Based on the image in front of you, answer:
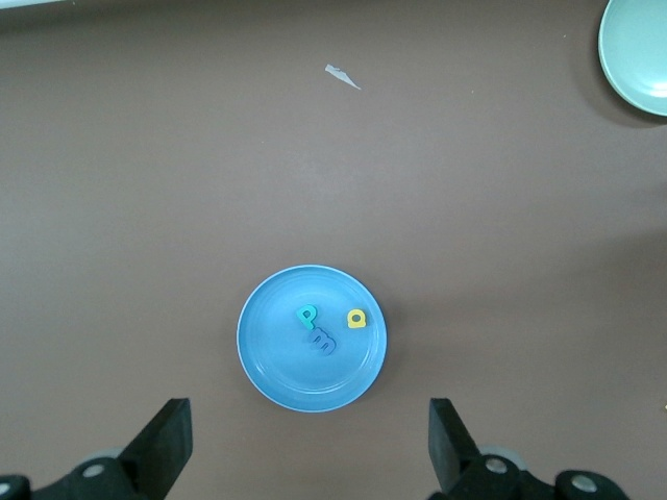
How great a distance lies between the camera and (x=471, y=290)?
0.545m

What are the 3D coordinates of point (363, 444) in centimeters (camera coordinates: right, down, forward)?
(3.7, 26.4, 55.9)

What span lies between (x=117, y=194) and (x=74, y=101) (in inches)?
5.51

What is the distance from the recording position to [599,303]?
1.773ft

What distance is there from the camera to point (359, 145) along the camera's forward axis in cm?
54.2

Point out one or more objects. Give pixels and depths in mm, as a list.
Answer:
- blue plate (292, 375): 551 mm

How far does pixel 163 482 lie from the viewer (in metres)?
0.127

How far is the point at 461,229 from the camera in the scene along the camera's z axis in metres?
0.542

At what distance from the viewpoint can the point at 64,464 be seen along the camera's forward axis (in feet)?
1.886

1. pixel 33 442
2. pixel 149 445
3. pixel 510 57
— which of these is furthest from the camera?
pixel 33 442

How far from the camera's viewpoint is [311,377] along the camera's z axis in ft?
1.808

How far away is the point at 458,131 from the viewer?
0.537 meters

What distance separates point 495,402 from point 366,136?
40.2 cm

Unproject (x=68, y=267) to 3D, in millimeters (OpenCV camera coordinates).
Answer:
(-377, 18, 562)

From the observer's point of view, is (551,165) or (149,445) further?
(551,165)

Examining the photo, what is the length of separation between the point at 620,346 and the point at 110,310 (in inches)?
27.68

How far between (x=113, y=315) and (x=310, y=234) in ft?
0.983

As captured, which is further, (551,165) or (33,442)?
(33,442)
